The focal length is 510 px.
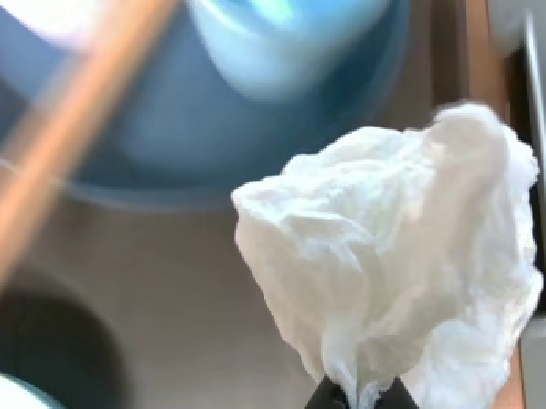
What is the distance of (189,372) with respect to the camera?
0.229 m

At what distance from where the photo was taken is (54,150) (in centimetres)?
22.2

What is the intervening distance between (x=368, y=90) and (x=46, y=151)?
13.1cm

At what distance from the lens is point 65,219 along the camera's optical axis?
0.237m

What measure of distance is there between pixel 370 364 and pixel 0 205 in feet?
0.648

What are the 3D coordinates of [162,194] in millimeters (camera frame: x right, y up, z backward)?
(-44, 4, -223)

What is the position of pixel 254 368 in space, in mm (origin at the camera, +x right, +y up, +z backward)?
(-8, -74, -231)

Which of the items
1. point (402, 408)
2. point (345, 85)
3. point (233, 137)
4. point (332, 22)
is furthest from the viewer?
point (233, 137)

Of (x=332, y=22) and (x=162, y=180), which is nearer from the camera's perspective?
(x=332, y=22)

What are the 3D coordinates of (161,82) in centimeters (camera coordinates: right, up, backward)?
(-5.0, 5.6, -24.7)

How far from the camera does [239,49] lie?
7.76 inches

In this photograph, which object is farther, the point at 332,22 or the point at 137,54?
the point at 137,54

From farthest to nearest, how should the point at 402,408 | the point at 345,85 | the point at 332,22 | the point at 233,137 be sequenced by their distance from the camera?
1. the point at 233,137
2. the point at 345,85
3. the point at 332,22
4. the point at 402,408

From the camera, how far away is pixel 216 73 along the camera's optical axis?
9.78 inches

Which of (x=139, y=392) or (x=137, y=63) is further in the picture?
(x=137, y=63)

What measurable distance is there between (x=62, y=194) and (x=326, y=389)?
189mm

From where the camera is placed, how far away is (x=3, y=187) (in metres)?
0.237

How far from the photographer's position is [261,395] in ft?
0.752

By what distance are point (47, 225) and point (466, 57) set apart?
0.718 ft

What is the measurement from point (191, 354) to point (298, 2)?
15.2cm

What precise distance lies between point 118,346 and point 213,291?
0.045m

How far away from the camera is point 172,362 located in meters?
0.229

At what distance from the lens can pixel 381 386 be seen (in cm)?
8.1
